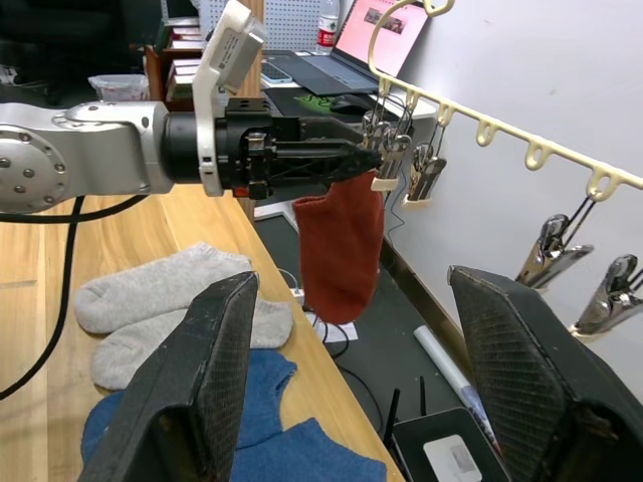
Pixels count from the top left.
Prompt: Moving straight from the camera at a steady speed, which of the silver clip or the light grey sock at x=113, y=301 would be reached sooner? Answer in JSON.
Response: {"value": "the silver clip"}

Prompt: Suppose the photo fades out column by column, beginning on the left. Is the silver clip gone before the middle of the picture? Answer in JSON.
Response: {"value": "no"}

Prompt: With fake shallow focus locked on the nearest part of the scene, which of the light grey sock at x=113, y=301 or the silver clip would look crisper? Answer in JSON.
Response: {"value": "the silver clip"}

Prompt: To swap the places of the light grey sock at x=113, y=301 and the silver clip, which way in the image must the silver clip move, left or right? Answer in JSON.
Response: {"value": "left"}

